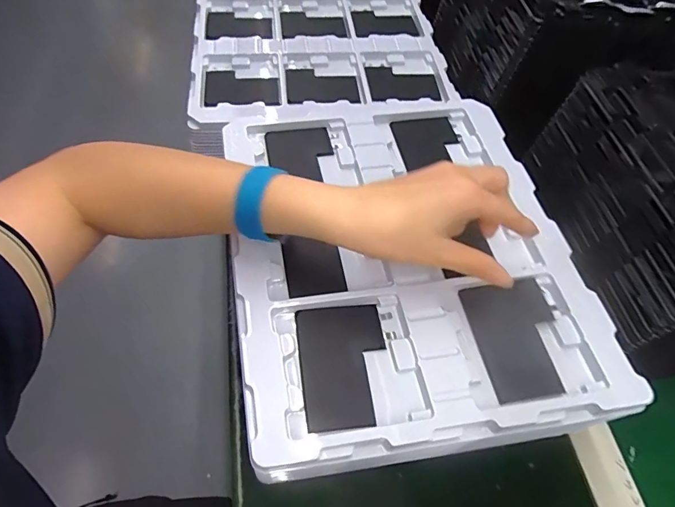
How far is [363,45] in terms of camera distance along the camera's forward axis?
0.57 m

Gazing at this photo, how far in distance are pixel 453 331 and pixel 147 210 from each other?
24.2 centimetres

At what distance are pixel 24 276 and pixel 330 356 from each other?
0.21m

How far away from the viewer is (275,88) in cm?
52.0

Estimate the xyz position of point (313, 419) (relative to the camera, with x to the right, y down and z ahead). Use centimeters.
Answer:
(-1.7, 11.2, 29.2)

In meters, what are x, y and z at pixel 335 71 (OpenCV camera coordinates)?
(-0.004, -0.231, 0.551)

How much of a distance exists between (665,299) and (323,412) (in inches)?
10.26

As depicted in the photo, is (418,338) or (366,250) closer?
(366,250)

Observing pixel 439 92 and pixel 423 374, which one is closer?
pixel 423 374

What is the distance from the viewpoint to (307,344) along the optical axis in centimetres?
32.1

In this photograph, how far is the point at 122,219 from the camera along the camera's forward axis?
301 millimetres

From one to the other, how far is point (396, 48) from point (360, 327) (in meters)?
0.41

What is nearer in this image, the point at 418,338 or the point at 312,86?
the point at 418,338

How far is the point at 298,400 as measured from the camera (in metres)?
0.30

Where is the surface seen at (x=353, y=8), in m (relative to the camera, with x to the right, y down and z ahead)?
(0.023, -0.354, 0.630)

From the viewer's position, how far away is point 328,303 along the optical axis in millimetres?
334

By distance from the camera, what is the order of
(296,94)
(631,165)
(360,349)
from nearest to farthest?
(360,349) → (631,165) → (296,94)

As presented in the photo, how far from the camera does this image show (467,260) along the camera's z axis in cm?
30.0

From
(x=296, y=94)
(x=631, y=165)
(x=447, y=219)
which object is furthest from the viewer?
(x=296, y=94)

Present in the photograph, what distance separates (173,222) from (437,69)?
0.41 meters

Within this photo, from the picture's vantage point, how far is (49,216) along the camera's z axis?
28.9cm

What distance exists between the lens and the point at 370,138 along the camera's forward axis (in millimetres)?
433

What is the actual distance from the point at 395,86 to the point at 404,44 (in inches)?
2.93
